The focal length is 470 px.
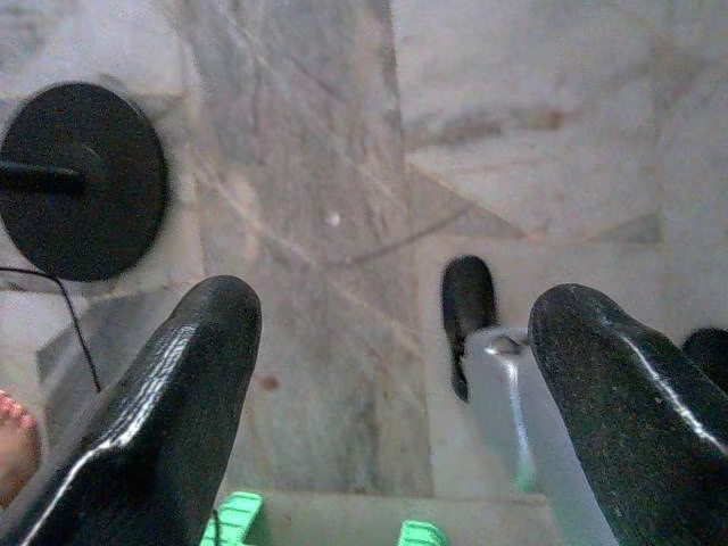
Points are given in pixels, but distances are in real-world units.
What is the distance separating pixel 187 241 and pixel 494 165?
0.479 m

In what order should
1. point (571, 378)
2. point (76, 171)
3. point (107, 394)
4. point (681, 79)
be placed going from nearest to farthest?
point (107, 394)
point (571, 378)
point (681, 79)
point (76, 171)

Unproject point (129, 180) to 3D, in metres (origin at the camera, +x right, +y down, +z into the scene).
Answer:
(-0.373, -0.138, 0.711)

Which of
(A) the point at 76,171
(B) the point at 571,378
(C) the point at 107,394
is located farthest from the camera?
(A) the point at 76,171

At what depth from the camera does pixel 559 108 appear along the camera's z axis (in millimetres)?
618

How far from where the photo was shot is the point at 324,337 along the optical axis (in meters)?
0.699

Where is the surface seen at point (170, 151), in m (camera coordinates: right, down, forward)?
(-0.313, -0.184, 0.720)

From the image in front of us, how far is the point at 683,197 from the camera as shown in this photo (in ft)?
1.955

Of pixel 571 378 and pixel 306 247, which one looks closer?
pixel 571 378

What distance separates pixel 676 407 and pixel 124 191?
2.592ft

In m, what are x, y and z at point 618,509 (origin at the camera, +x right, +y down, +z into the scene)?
(0.041, 0.040, 0.076)

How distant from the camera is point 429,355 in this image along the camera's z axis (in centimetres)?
66.8

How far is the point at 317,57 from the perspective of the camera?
2.203 feet

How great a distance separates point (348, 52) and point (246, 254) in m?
0.333

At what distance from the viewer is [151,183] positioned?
2.317 feet

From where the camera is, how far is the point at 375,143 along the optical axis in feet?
2.183

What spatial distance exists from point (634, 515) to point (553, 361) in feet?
0.102

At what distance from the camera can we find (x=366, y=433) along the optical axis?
693 mm

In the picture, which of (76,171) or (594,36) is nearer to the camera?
(594,36)

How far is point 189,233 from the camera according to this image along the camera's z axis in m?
0.723

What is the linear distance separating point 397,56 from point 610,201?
354 mm

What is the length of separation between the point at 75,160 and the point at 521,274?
0.704m
